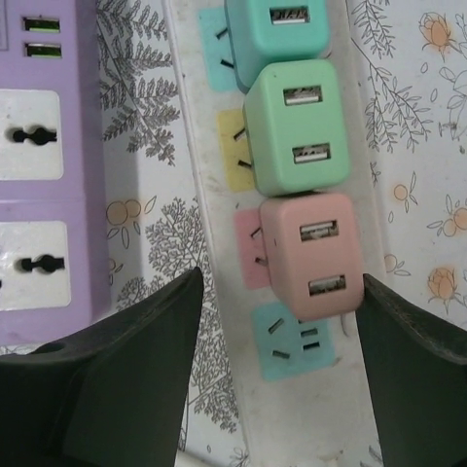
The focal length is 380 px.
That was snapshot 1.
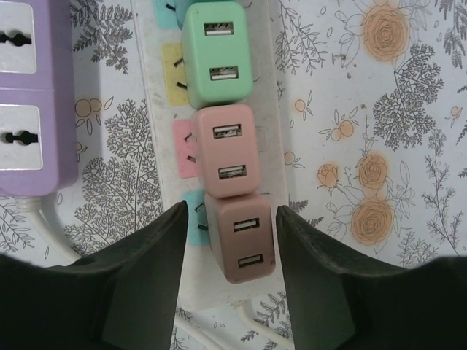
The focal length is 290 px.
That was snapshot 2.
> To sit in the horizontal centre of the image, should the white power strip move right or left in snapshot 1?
left
